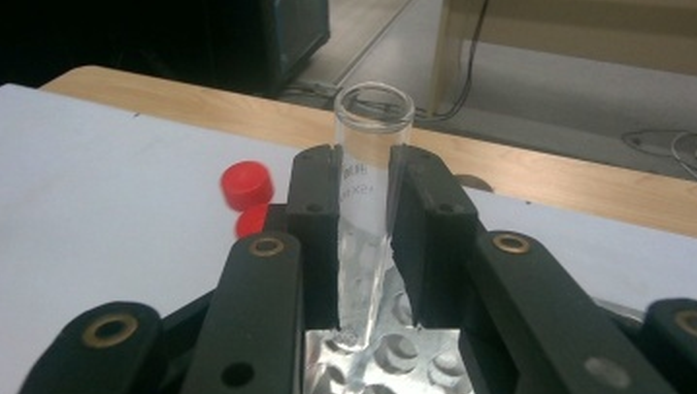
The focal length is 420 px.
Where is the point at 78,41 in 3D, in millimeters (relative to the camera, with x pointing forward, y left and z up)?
(1183, 787, 453)

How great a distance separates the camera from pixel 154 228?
328 mm

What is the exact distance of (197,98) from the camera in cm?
50.9

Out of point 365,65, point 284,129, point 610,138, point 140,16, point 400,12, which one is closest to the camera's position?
point 284,129

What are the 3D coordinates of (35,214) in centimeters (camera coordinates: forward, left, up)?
(33.7, 25.8, -1.5)

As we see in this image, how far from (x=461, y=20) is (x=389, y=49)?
2.639 ft

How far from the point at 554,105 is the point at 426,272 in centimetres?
188.3

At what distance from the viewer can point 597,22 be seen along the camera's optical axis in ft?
3.988

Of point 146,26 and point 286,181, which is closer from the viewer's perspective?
point 286,181

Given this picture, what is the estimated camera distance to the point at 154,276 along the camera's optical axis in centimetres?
29.5

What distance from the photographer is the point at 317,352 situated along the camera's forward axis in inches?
7.05

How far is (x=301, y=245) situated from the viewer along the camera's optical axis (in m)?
0.076

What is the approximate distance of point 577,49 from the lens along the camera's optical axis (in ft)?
4.198

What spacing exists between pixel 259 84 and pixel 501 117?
954 mm

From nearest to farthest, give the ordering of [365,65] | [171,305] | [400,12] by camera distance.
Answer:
[171,305], [365,65], [400,12]

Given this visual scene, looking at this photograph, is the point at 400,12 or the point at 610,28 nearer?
the point at 610,28

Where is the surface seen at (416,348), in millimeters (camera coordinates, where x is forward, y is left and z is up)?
(180, -28, -64)

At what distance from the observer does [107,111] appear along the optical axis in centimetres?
45.0

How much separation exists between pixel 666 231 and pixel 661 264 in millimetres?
39

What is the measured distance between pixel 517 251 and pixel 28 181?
1.414 feet

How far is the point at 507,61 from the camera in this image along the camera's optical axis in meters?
2.020

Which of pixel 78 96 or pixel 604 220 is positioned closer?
pixel 604 220

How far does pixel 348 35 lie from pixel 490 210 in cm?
210.5
